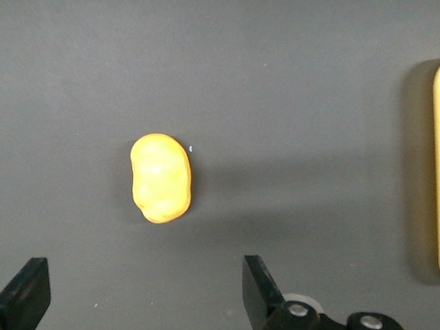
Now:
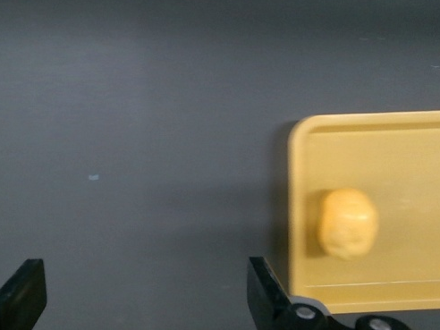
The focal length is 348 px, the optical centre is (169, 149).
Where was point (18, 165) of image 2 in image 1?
[100, 142]
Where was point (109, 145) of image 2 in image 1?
[207, 108]
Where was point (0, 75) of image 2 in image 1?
[70, 35]
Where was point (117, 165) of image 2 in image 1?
[218, 131]
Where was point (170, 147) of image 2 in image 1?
[280, 104]
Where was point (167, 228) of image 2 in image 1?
[281, 202]
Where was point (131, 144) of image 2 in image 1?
[232, 105]
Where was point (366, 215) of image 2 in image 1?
out of view
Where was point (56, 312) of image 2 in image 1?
[156, 309]
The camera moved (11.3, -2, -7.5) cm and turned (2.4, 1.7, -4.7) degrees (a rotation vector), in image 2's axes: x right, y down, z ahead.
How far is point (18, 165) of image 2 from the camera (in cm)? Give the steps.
Match in image 1: (100, 142)
Lens distortion: small
Without the rotation = (100, 142) rotated by (-2.4, -1.7, 4.7) degrees = (89, 150)
Shift in x = 89 - 18 = 71 px
Pixels from centre = 89 - 169 = -80 px
Depth = (focal length × move right - pixels from centre × move ahead) / shift = (348 × 11.3 - (-80) × (-7.5)) / 71 = (3932.4 - 600) / 71 = 3332.4 / 71 = 46.9 cm
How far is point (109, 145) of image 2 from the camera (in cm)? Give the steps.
Match in image 1: (207, 108)
Lens distortion: small
Without the rotation = (207, 108) rotated by (-2.4, -1.7, 4.7) degrees = (199, 126)
Shift in x = 199 - 109 = 90 px
Pixels from centre = 199 - 169 = 30 px
Depth = (focal length × move right - pixels from centre × move ahead) / shift = (348 × 11.3 - 30 × (-7.5)) / 90 = (3932.4 - (-225)) / 90 = 4157.4 / 90 = 46.2 cm
